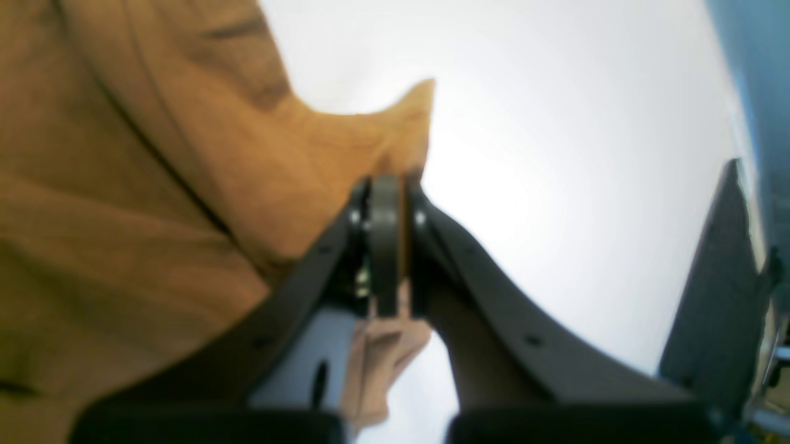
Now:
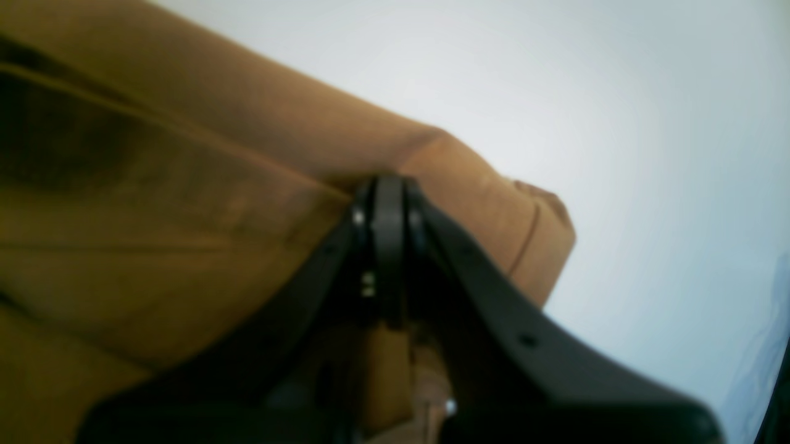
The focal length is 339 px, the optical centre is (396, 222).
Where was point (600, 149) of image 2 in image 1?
hidden
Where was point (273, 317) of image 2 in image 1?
on the gripper
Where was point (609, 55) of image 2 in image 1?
hidden
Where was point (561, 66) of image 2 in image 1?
hidden
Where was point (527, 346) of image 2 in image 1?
on the gripper
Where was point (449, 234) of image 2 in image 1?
on the gripper
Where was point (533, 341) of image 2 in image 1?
on the gripper
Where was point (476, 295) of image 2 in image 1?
on the gripper
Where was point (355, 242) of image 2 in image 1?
on the gripper
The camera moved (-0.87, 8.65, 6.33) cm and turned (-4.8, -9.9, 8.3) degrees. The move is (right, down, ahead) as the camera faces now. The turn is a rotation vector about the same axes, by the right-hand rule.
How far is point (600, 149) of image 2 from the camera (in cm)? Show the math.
Match in image 1: hidden, so can't triangulate
Depth ≈ 17.0 cm
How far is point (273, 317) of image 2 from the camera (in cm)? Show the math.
Match in image 1: it moves with the camera, so can't triangulate
Depth ≈ 6.3 cm
